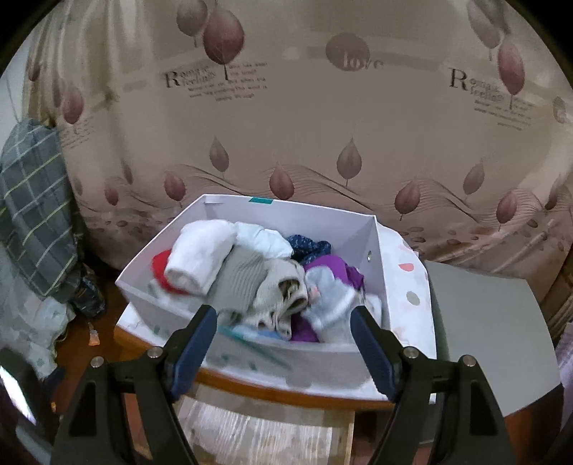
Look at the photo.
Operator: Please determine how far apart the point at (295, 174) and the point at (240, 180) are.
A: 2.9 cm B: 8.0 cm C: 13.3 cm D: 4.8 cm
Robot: C
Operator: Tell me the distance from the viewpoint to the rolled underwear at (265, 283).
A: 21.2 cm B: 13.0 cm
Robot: A
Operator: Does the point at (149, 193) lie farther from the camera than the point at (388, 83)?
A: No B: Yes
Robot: B
